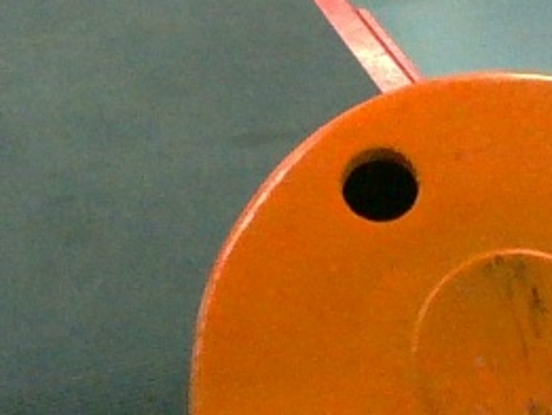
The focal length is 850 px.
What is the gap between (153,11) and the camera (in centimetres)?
75.1

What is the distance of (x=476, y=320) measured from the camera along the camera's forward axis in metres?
0.071

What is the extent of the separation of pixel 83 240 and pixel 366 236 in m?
0.423

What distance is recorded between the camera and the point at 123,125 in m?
0.583

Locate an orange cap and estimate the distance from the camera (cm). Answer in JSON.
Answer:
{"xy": [525, 354], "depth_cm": 7.1}

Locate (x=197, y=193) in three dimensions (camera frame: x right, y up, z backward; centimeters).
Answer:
(-4.6, 0.9, -51.5)

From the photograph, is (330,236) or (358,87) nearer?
(330,236)

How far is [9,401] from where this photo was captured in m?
0.399

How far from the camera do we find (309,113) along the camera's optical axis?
590 mm

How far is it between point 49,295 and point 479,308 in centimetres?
39.7

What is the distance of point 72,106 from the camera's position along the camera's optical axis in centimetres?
60.7

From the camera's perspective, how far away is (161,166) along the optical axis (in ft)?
1.772

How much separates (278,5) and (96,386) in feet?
1.477

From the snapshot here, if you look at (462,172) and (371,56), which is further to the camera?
(371,56)

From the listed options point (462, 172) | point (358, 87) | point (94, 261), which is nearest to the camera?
point (462, 172)

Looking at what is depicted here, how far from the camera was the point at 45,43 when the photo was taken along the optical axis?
698 millimetres

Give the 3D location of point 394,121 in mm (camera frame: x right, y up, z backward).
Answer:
(10, 7, -70)

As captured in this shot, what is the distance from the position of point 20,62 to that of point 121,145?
0.530 ft
